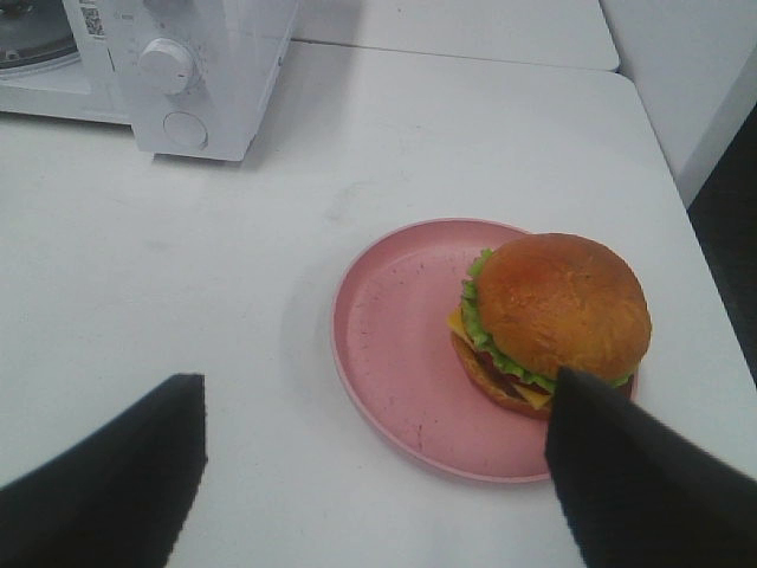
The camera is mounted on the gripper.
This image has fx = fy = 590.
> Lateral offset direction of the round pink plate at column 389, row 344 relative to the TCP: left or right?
right
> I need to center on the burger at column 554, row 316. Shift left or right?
right
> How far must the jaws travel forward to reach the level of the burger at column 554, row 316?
19.2 cm
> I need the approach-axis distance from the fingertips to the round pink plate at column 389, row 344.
26.4 cm
